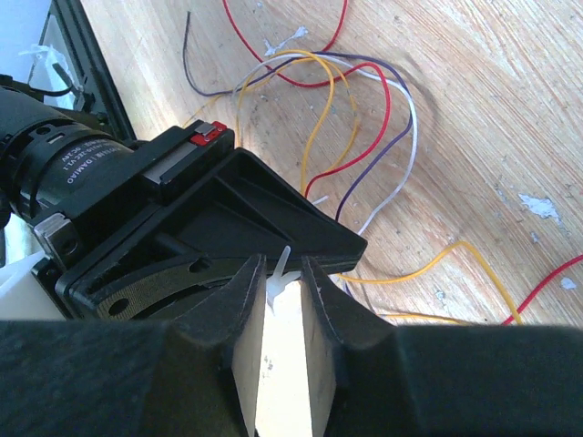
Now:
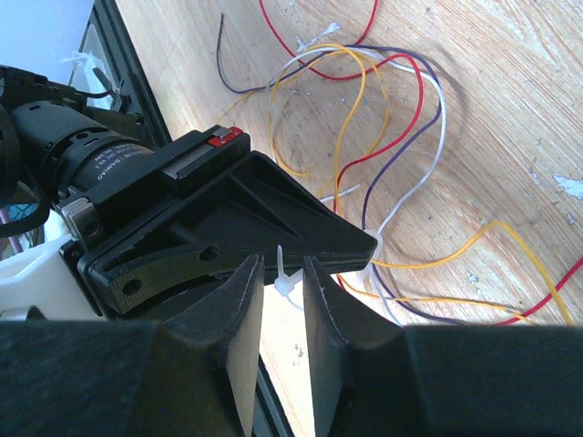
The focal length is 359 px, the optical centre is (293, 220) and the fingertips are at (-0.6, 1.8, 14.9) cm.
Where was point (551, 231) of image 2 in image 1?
[515, 249]
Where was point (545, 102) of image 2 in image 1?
[510, 119]
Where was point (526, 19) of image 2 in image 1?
[493, 33]
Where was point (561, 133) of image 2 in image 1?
[525, 151]
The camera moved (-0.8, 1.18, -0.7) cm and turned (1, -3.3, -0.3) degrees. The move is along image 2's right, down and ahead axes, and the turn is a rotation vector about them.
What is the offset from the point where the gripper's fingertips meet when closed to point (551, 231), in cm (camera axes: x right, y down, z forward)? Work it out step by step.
In image 1: (515, 249)
Lens distortion: small
With the camera's turn undone = (515, 249) rotated by (-1, 3.3, 0.3) degrees = (545, 258)
Shift in y = 258 - 231 = 27 px
Pixels from centre = 258 - 220 = 38 px
Depth = (focal length × move down - pixels from centre × move ahead) / shift = (359 × 1.18 - 38 × (-0.7)) / 27 = (423.62 - (-26.6)) / 27 = 450.22 / 27 = 16.7 cm
Right of the camera ≈ 12.2 cm
Down from the camera ≈ 0.5 cm
Offset = (right, down, depth) - fingertips = (12.2, 0.5, 16.7) - (-0.6, 1.8, 14.9) = (12.8, -1.3, 1.8) cm
Between the fingers? no
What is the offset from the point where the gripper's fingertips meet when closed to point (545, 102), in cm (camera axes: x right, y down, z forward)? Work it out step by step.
In image 1: (510, 119)
Lens distortion: small
With the camera's turn undone = (510, 119) rotated by (-1, 3.3, 0.3) degrees = (539, 123)
Shift in y = 123 - 102 = 21 px
Pixels from centre = 123 - 220 = -97 px
Depth = (focal length × move down - pixels from centre × move ahead) / shift = (359 × 1.18 - (-97) × (-0.7)) / 21 = (423.62 - 67.9) / 21 = 355.72 / 21 = 16.9 cm
Right of the camera ≈ 12.0 cm
Down from the camera ≈ -5.7 cm
Offset = (right, down, depth) - fingertips = (12.0, -5.7, 16.9) - (-0.6, 1.8, 14.9) = (12.6, -7.5, 2.0) cm
Between the fingers? no
